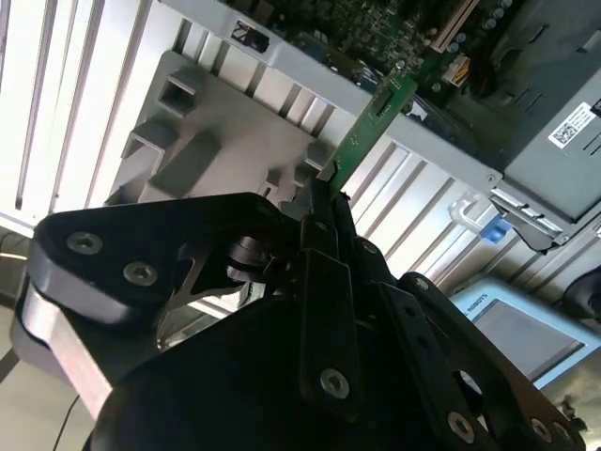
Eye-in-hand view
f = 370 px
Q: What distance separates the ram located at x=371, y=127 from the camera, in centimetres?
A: 15.8cm.
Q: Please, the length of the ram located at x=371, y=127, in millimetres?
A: 53mm.
